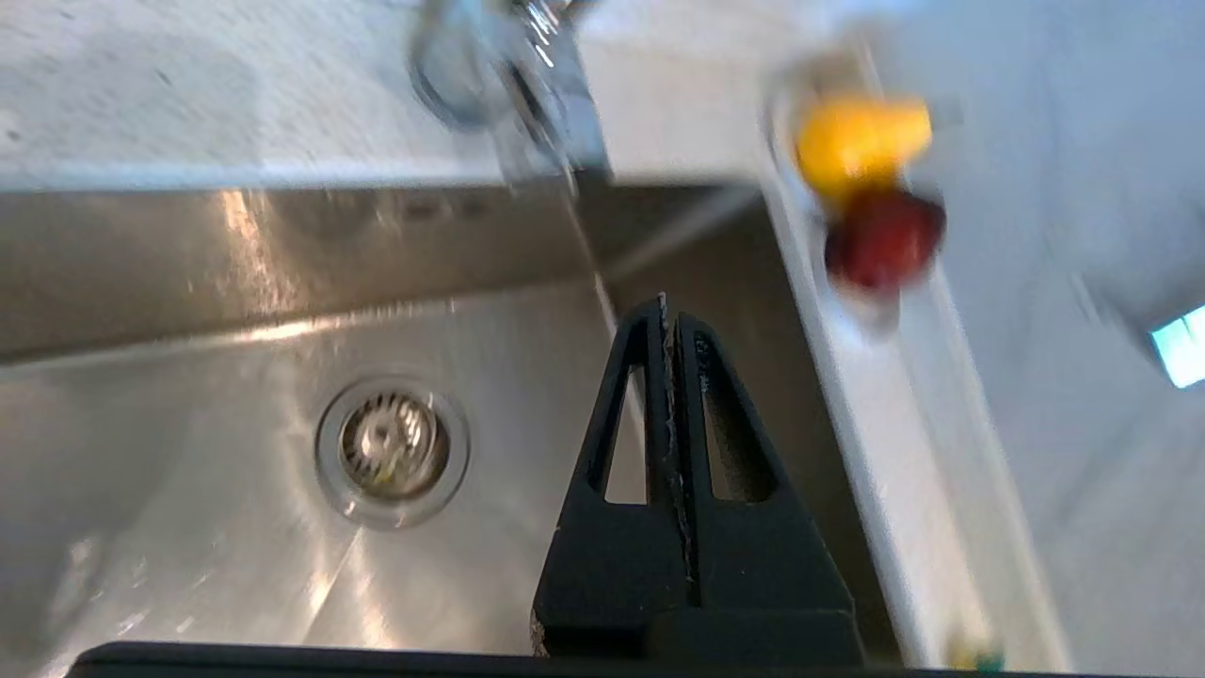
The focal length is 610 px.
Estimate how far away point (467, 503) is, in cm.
49.3
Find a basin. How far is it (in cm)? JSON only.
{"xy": [211, 309], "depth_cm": 37.2}
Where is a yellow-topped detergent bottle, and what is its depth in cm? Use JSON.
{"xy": [863, 135], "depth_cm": 44.2}
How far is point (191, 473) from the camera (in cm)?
38.6
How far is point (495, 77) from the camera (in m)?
0.256
